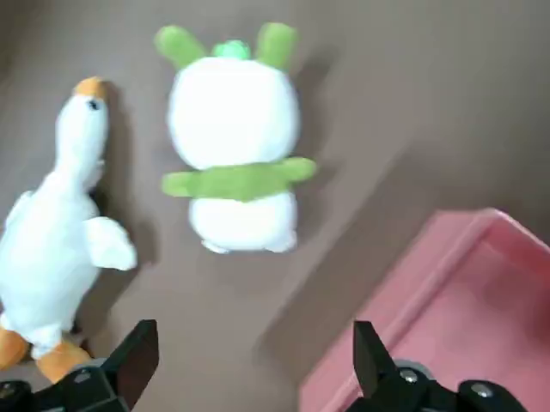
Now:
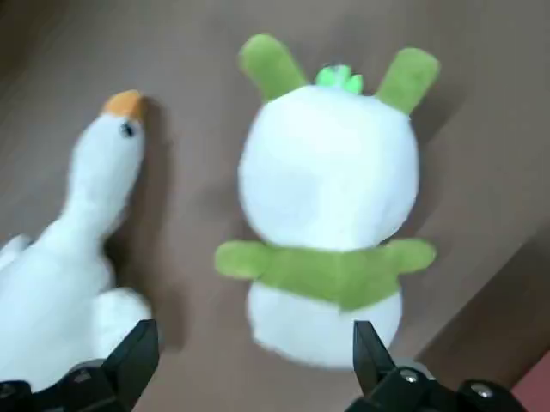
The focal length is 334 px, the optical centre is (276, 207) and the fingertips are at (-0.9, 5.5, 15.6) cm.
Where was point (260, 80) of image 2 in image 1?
[173, 57]
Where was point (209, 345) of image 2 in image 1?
[175, 256]
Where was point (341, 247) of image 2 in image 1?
[238, 162]
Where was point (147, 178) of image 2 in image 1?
[114, 140]
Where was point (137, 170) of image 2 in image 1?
[105, 133]
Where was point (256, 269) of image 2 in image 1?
[190, 189]
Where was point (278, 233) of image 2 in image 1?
[201, 161]
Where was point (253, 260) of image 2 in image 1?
[188, 183]
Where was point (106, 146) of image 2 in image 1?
[78, 116]
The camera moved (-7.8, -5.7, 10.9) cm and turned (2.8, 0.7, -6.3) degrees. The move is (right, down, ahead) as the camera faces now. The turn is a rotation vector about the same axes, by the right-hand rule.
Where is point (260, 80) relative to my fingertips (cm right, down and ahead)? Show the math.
Same point in image 1: (173, 57)
Lens distortion: small
Without the rotation = (173, 57) rotated by (-2.8, -0.7, 6.3) degrees = (187, 65)
Parallax in x = 187 - 260 = -73 px
Pixels from centre = 187 - 276 = -89 px
Depth = (focal length * move right - pixels from centre * move ahead) / parallax = (334 * (-7.8) - (-89) * 10.9) / (-73) = (-2605.2 - (-970.1)) / (-73) = -1635.1 / (-73) = 22.4 cm
Right of the camera = (x - centre x) * depth / focal length = (260 - 276) * 22.4 / 334 = -1.1 cm
Down from the camera = (y - centre y) * depth / focal length = (80 - 207) * 22.4 / 334 = -8.5 cm
Offset = (right, down, depth) - fingertips = (-1.1, -8.5, 22.4) - (-0.9, 5.5, 15.6) = (-0.2, -14.0, 6.8) cm
If I closed now, would that point be between the fingertips? no
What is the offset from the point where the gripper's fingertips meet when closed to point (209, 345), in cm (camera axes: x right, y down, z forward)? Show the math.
Same point in image 1: (175, 256)
Lens distortion: small
Without the rotation = (175, 256) rotated by (-2.8, -0.7, 6.3) degrees = (164, 261)
Parallax in y = 261 - 345 = -84 px
Pixels from centre = 261 - 207 = 54 px
Depth = (focal length * move down - pixels from centre * move ahead) / parallax = (334 * (-5.7) - 54 * 10.9) / (-84) = (-1903.8 - 588.6) / (-84) = -2492.4 / (-84) = 29.7 cm
Right of the camera = (x - centre x) * depth / focal length = (209 - 276) * 29.7 / 334 = -6.0 cm
Down from the camera = (y - centre y) * depth / focal length = (345 - 207) * 29.7 / 334 = 12.3 cm
Offset = (right, down, depth) - fingertips = (-6.0, 12.3, 29.7) - (-0.9, 5.5, 15.6) = (-5.1, 6.8, 14.1) cm
If I closed now, would that point be between the fingertips? no
